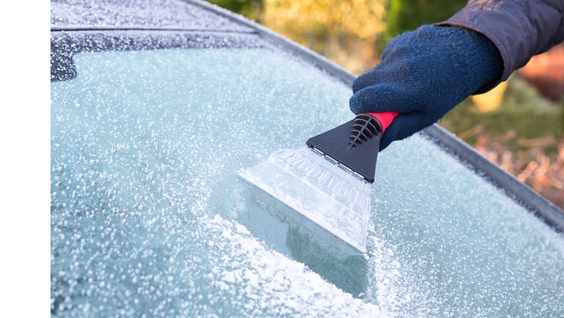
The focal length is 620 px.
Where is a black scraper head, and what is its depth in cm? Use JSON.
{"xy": [353, 144], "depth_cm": 45.5}
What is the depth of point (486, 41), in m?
0.55
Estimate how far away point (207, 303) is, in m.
0.34
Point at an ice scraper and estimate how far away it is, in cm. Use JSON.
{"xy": [329, 175], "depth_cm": 44.8}
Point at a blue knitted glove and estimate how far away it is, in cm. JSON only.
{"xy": [426, 78], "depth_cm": 49.7}
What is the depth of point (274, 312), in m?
0.35
